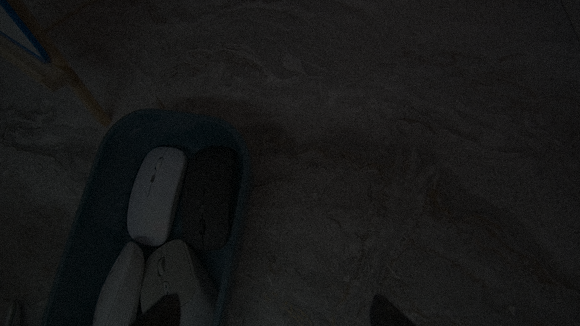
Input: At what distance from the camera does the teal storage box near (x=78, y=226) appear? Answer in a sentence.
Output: I'd estimate 211 millimetres.
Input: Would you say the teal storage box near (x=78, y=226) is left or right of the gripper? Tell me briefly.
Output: Going by the photo, left.
